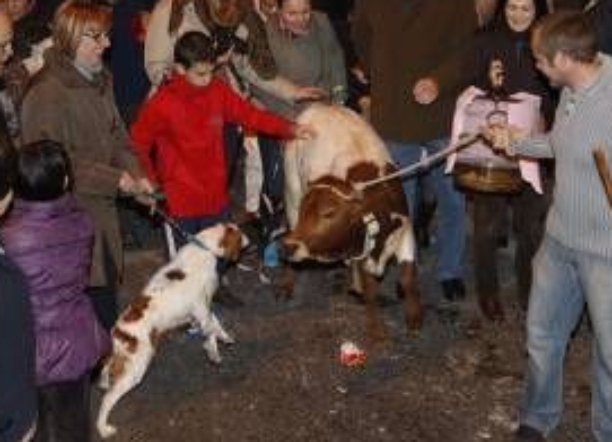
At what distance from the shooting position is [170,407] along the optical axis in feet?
21.5

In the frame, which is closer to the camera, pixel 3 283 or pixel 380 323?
pixel 3 283

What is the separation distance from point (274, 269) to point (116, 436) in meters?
2.29

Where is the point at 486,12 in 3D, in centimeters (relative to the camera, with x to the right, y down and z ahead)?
(126, -145, 812)

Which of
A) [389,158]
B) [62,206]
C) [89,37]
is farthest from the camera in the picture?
[389,158]

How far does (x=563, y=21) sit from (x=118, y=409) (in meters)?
3.25

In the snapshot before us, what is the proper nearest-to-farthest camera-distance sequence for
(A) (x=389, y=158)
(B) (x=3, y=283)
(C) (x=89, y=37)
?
(B) (x=3, y=283) < (C) (x=89, y=37) < (A) (x=389, y=158)

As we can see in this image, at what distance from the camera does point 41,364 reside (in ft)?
15.6

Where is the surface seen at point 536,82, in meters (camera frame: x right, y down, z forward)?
(1.32, -0.80, 6.68)

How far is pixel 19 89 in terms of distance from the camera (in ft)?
23.3

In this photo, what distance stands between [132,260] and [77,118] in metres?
2.79

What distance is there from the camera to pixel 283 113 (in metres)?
7.82

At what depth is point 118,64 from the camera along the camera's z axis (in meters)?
8.86

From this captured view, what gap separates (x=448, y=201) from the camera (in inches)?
298

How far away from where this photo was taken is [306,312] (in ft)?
25.1

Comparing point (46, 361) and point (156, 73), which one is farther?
point (156, 73)

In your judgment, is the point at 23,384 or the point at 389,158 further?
the point at 389,158

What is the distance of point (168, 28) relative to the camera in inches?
299

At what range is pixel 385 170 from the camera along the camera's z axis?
6.91 m

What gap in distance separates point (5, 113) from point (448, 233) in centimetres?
287

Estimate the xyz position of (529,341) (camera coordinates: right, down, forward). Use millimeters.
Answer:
(1071, 580, 5621)

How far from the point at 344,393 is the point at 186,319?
96 cm

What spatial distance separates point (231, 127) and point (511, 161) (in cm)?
228
